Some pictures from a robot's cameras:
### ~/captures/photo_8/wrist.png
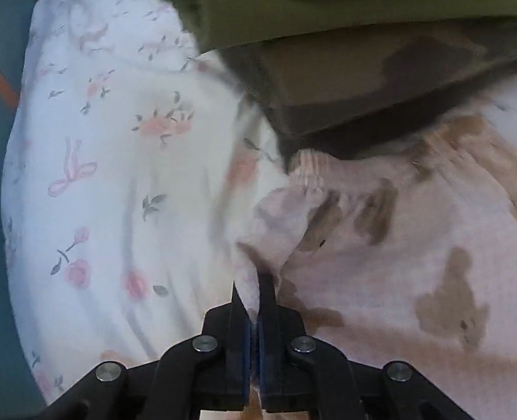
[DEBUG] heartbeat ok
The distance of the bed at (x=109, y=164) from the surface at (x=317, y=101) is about 6.3 in.
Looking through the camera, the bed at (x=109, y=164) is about 7.9 in away.
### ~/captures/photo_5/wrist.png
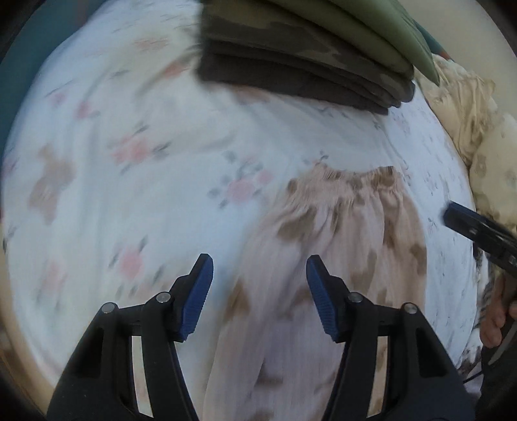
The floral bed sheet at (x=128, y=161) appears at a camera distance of 5.2 in.
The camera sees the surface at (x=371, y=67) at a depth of 5.5 in.
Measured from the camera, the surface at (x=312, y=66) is 5.9 in away.
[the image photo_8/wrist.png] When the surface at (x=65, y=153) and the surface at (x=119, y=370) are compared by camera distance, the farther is the surface at (x=65, y=153).
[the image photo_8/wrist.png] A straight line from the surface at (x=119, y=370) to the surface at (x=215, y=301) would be 3.9 in long.
